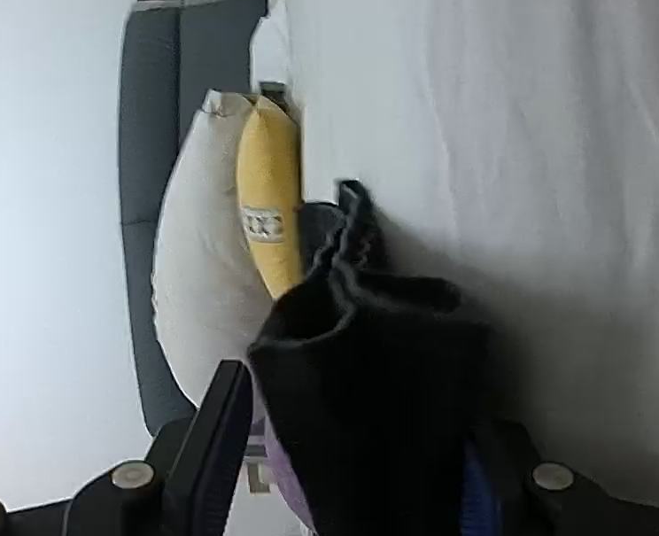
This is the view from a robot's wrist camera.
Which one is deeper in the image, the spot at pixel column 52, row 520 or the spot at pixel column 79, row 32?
I'd go with the spot at pixel column 79, row 32.
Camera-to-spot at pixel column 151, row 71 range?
Approximately 2.12 m.
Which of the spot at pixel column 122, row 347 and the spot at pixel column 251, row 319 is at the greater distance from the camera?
The spot at pixel column 122, row 347 sits farther back.
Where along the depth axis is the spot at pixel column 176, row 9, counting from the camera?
Estimated at 2.10 m.
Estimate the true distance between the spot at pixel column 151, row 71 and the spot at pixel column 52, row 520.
2.34 m or so.
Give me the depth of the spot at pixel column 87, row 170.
The camera is 2.26 m from the spot at pixel column 87, row 170.
